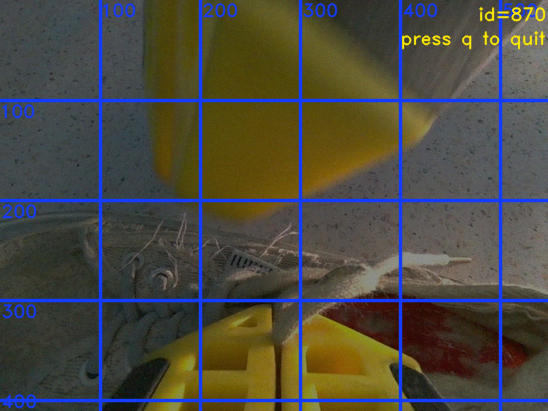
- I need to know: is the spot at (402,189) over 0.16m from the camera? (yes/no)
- Yes
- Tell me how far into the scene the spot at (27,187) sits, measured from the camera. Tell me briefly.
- Close to 0.201m.
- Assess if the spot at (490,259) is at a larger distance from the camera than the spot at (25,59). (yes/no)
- No
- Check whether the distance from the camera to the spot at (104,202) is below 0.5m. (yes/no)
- Yes
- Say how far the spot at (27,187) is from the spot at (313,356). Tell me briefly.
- roughly 0.209m
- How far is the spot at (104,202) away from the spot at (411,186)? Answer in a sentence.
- I'd say 0.185m.
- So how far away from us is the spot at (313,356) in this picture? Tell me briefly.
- 0.072m or so.
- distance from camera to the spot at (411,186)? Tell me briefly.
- Roughly 0.203m from the viewpoint.
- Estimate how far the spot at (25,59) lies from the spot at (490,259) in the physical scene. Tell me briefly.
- Just about 0.349m.
